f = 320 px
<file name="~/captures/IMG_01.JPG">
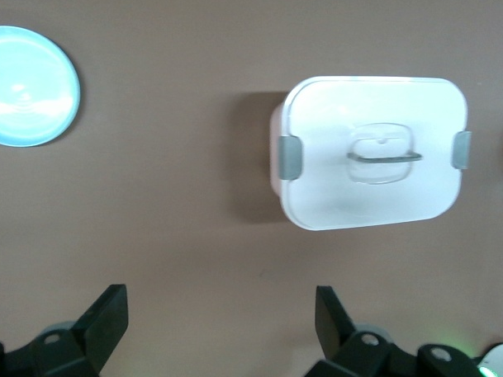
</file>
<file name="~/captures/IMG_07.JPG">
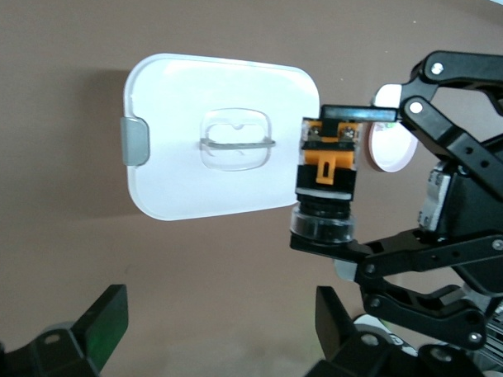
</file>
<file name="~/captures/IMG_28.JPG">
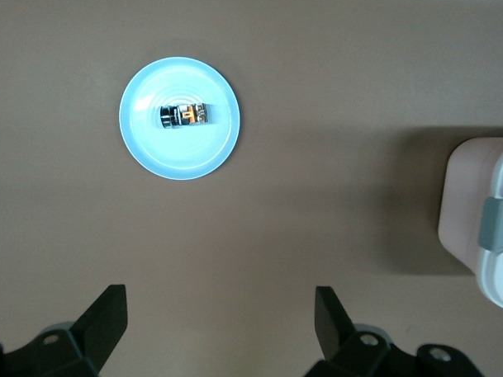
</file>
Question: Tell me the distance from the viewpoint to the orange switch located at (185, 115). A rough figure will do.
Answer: 19 inches.

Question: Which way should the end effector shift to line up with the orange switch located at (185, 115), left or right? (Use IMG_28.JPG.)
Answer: Left.

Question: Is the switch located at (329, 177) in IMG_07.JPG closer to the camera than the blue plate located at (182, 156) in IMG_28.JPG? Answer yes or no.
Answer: Yes.

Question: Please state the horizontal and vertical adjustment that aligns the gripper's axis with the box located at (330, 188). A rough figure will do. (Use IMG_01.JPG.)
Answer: Right by 6 inches; up by 1 inch.

